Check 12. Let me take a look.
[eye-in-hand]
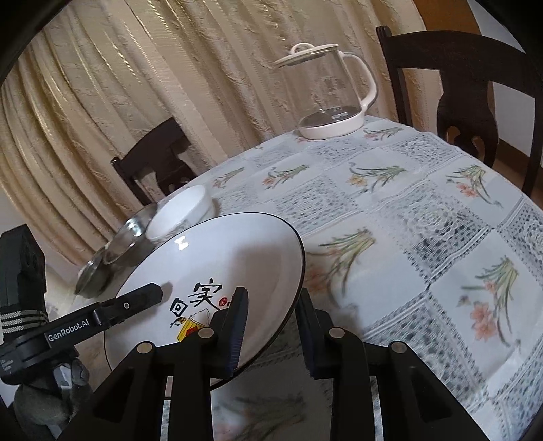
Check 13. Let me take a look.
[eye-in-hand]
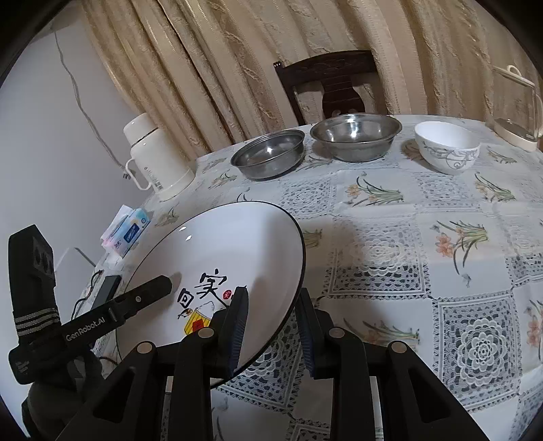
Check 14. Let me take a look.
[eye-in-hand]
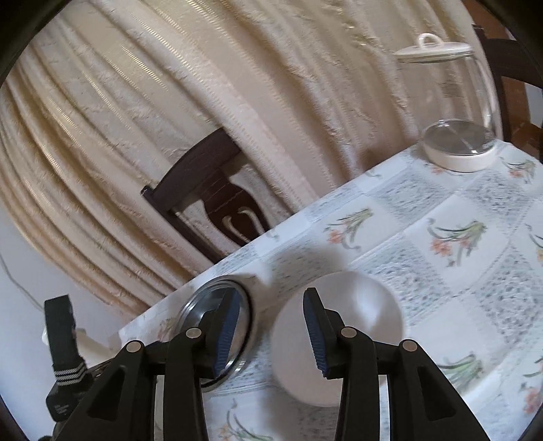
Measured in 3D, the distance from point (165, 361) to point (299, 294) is 0.138 m.
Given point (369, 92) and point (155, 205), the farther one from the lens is point (155, 205).
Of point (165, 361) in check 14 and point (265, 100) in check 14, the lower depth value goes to point (165, 361) in check 14.
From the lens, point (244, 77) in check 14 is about 0.342 m away.
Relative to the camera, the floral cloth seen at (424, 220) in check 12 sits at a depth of 0.162 m.
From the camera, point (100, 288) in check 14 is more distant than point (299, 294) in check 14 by 0.579 m.
